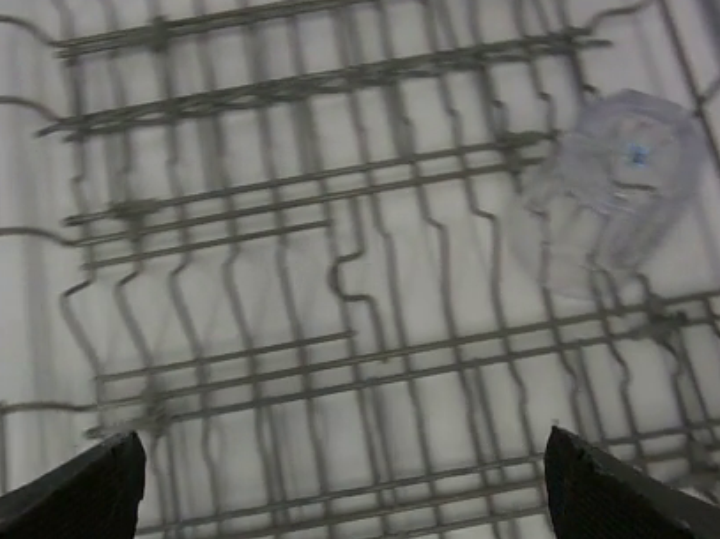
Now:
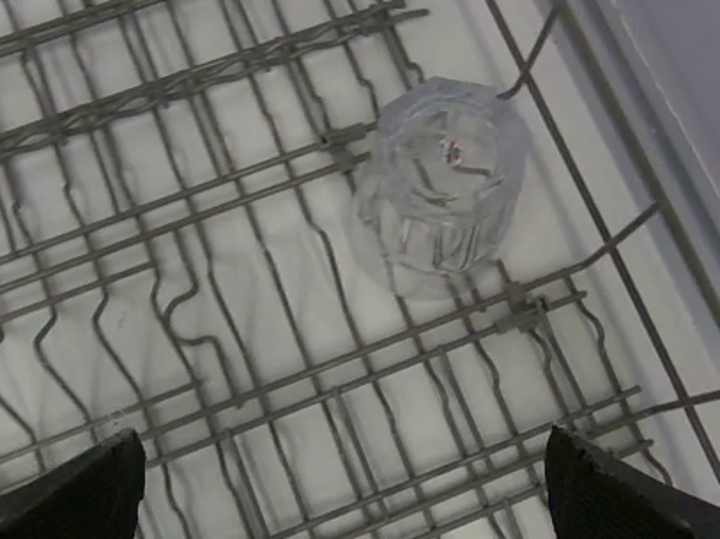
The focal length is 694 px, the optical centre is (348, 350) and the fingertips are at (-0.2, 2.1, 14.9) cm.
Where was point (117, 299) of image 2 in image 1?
[290, 248]
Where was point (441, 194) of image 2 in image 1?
[624, 188]
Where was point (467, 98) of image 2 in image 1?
[657, 112]
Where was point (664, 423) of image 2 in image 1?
out of view
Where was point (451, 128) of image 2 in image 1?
[639, 136]
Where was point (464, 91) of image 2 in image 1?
[654, 105]
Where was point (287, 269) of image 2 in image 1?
[445, 248]
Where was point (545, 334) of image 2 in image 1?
[678, 348]
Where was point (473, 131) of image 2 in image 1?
[657, 142]
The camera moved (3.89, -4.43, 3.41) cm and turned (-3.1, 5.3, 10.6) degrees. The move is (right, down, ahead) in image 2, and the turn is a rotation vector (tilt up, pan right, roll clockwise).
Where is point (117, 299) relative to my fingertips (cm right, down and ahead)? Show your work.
Match in image 1: (290, 248)
Lens distortion: small
Without the rotation = (290, 248) rotated by (3.1, -5.3, -10.6) degrees = (202, 227)
Shift in x = 202 - 117 = 85 px
Pixels from centre = 202 - 348 = -146 px
Depth = (focal length * move right - pixels from centre * move ahead) / shift = (694 * 3.89 - (-146) * 3.41) / 85 = (2699.66 - (-497.86)) / 85 = 3197.52 / 85 = 37.6 cm
Right of the camera = (x - centre x) * depth / focal length = (117 - 348) * 37.6 / 694 = -12.5 cm
Down from the camera = (y - centre y) * depth / focal length = (299 - 350) * 37.6 / 694 = -2.8 cm
Offset = (right, down, depth) - fingertips = (-12.5, -2.8, 37.6) - (-0.2, 2.1, 14.9) = (-12.3, -4.9, 22.7) cm
Between the fingers? no
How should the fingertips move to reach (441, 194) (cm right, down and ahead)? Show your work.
Match in image 1: (624, 188)
Lens distortion: small
Without the rotation = (624, 188) rotated by (3.1, -5.3, -10.6) degrees = (519, 112)
Shift in y = 112 - 194 = -82 px
Pixels from centre = 112 - 350 = -238 px
Depth = (focal length * move down - pixels from centre * move ahead) / shift = (694 * (-4.43) - (-238) * 3.41) / (-82) = (-3074.42 - (-811.58)) / (-82) = -2262.84 / (-82) = 27.6 cm
Right of the camera = (x - centre x) * depth / focal length = (441 - 348) * 27.6 / 694 = 3.7 cm
Down from the camera = (y - centre y) * depth / focal length = (194 - 350) * 27.6 / 694 = -6.2 cm
Offset = (right, down, depth) - fingertips = (3.7, -6.2, 27.6) - (-0.2, 2.1, 14.9) = (3.9, -8.3, 12.7) cm
Between the fingers? no
